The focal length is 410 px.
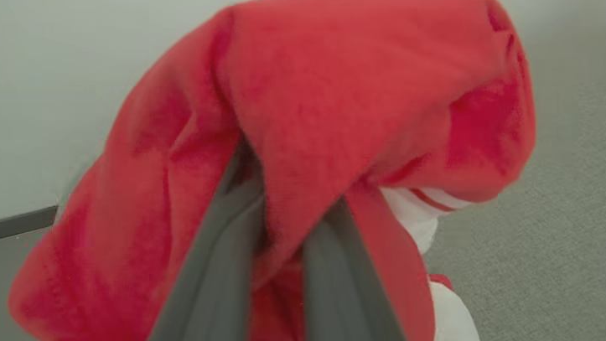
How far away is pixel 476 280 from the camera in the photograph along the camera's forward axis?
328 mm

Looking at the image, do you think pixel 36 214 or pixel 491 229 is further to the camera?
pixel 36 214

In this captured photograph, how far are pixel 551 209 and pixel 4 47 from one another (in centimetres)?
70.7

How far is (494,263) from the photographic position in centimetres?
33.9

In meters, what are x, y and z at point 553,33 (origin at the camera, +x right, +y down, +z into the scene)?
(0.520, -0.286, 0.893)

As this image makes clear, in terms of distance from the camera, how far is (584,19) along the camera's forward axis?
893mm

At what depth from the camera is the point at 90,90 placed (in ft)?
2.08

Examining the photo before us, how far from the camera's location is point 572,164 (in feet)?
1.37

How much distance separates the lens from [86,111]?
2.153 feet

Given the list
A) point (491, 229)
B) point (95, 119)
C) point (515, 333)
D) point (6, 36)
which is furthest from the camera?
point (95, 119)

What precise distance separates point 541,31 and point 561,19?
46 mm

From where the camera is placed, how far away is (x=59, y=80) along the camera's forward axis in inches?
23.85

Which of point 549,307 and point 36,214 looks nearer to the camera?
point 549,307

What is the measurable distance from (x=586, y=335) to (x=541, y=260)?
0.199 feet

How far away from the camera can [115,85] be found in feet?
2.11

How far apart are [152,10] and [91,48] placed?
112 millimetres

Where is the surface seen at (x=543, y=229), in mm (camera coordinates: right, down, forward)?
(197, 48, 362)

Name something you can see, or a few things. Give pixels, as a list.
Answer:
- clothing [356,69]
